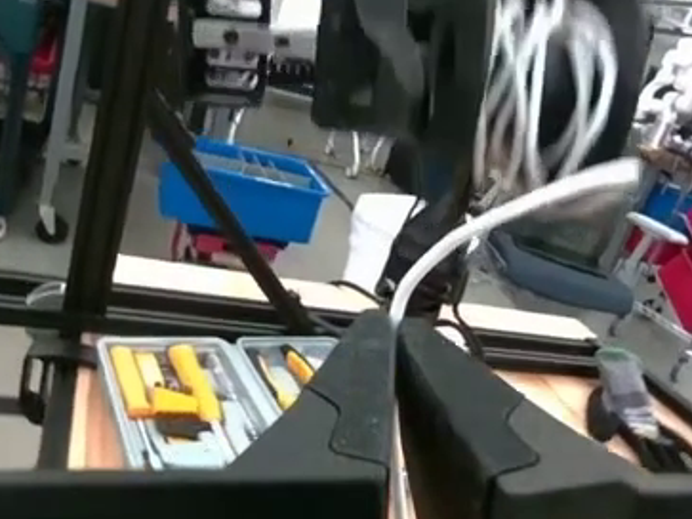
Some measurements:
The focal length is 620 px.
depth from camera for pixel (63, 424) 46.0 cm
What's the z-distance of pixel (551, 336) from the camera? 88.0 cm
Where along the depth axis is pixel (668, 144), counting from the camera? 333.5 cm
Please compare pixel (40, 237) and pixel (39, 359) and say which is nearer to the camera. pixel (39, 359)
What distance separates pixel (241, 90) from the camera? 24.7 cm
